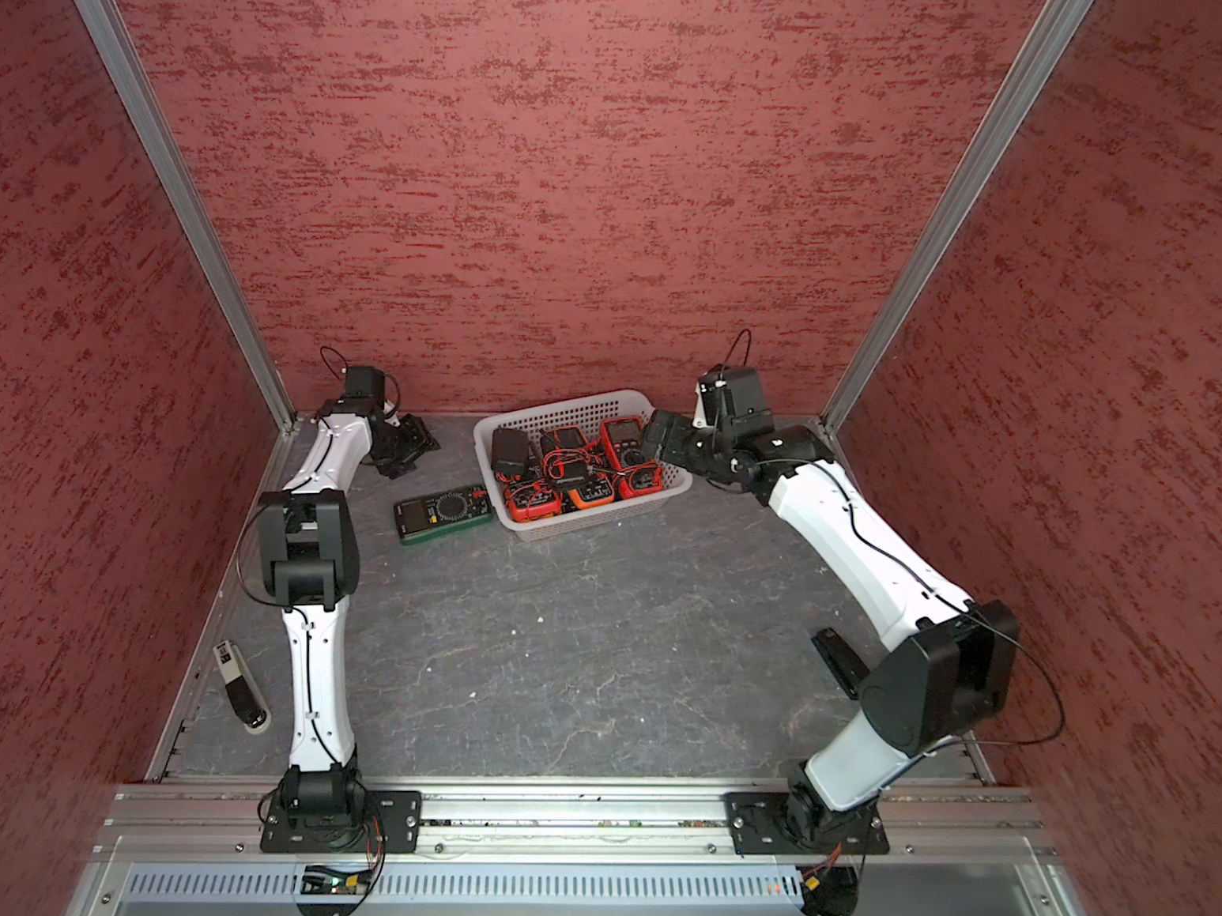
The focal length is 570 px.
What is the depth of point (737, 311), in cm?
106.9
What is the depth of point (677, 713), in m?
0.851
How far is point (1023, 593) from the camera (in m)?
0.787
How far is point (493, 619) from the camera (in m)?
0.942
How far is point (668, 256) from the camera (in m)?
0.979
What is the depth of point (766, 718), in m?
0.849
